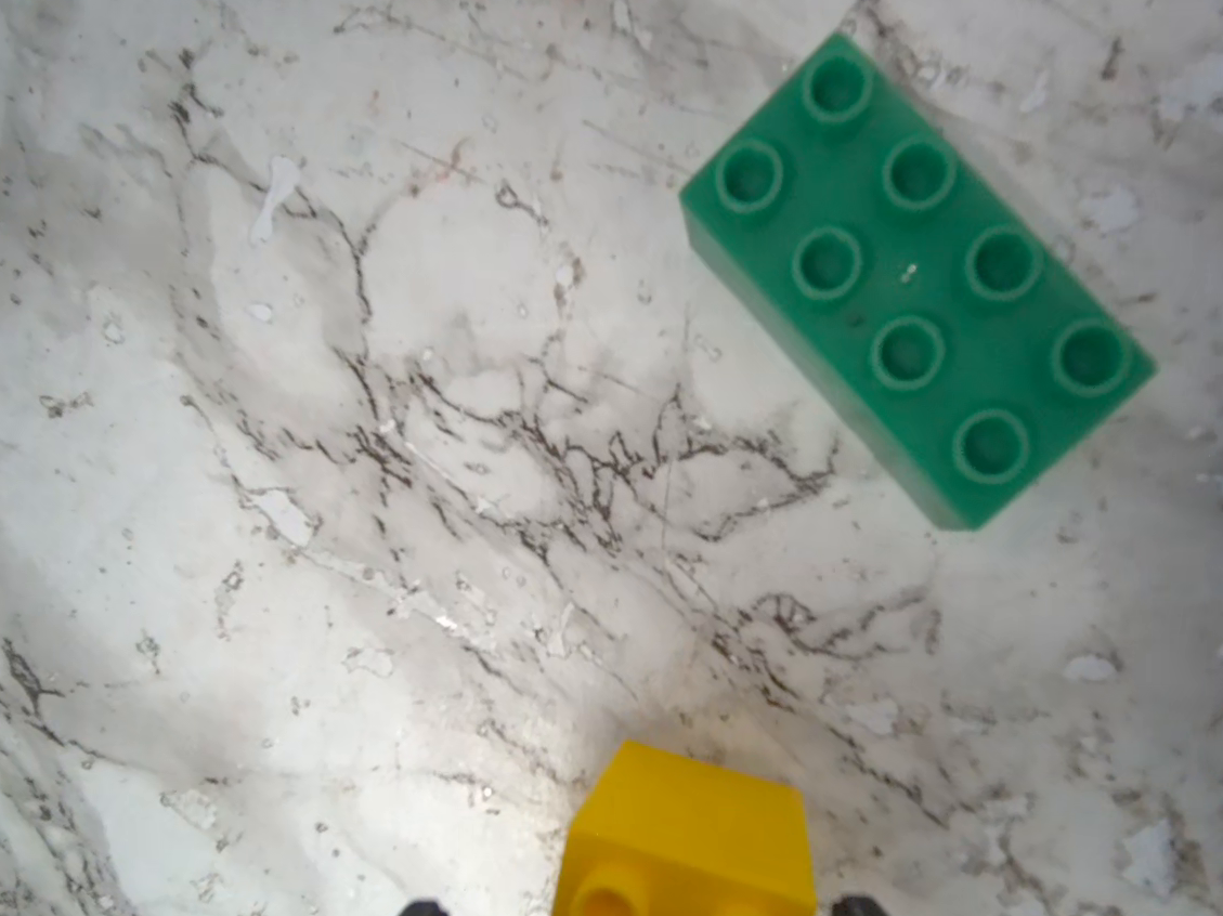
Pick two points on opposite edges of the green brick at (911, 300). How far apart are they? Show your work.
True span ≈ 6.2 cm
Edges: (747, 123), (1059, 459)
Span in the image = √((1059 − 747)² + (459 − 123)²) = 459 px
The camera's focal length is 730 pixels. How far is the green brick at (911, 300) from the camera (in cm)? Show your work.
Distance = focal length × true span ÷ span in the image = 730 × 6.2 ÷ 459 = 9.9 cm
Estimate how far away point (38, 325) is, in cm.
15.2
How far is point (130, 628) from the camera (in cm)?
14.9
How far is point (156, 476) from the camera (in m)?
0.147
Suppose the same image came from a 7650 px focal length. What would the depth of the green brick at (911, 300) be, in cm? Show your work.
Distance = focal length × true span ÷ span in the image = 7650 × 6.2 ÷ 459 = 103.3 cm
